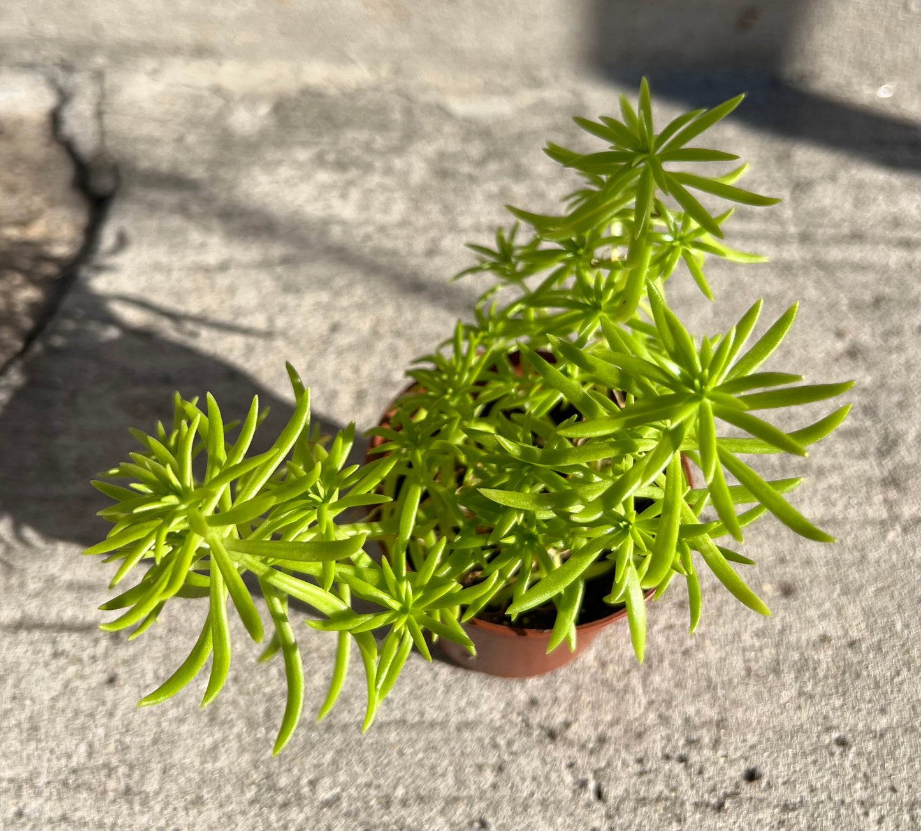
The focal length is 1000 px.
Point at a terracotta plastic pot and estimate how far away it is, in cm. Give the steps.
Pixel: (521, 646)
Edge pixels: (444, 653), (654, 592)
Span in the image = sqrt((654 - 444)^2 + (653 - 592)^2) = 219 px
Actual span: about 7.0 cm
Depth = focal length * actual span / span in the image = 1000 * 7.0 / 219 = 32.0 cm
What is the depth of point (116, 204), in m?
0.457
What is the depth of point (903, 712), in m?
0.348
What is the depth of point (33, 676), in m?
0.352
